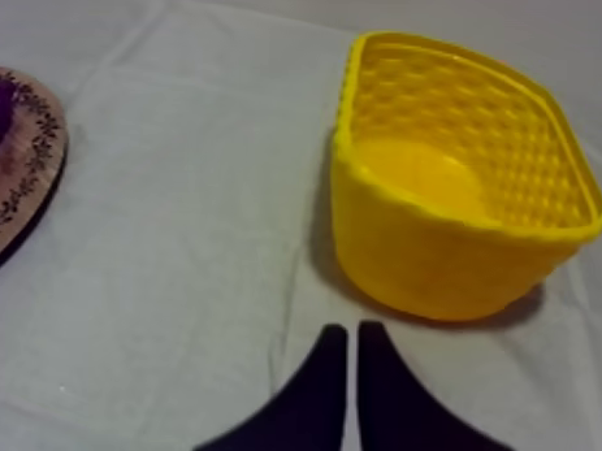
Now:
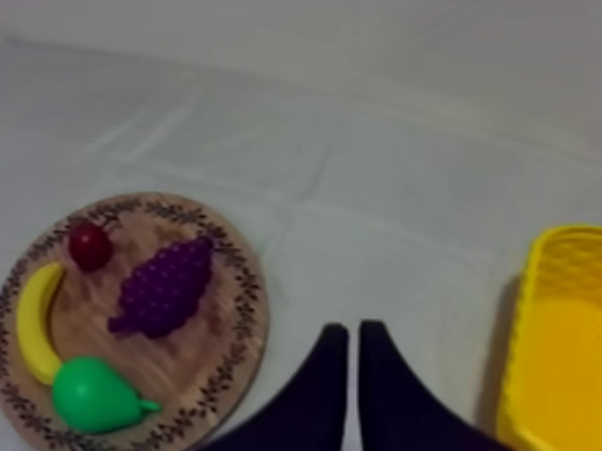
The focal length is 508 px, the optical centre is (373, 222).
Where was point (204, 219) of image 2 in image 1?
[13, 79]
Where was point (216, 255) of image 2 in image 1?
[19, 107]
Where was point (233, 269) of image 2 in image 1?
[35, 116]
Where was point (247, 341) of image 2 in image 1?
[39, 173]
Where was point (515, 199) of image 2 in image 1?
[339, 68]
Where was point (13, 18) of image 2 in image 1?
out of view
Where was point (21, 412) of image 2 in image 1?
out of view
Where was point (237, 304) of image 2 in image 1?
[33, 144]
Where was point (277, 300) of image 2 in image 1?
[78, 143]
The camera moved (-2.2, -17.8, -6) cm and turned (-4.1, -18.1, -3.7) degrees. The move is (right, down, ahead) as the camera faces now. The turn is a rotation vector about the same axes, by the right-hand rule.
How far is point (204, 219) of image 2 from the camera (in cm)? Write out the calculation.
Match in image 1: (13, 79)
Lens distortion: too large to triangulate
Depth ≈ 51.0 cm
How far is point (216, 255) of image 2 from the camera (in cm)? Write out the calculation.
Match in image 1: (19, 107)
Lens distortion: too large to triangulate
Depth ≈ 48.6 cm
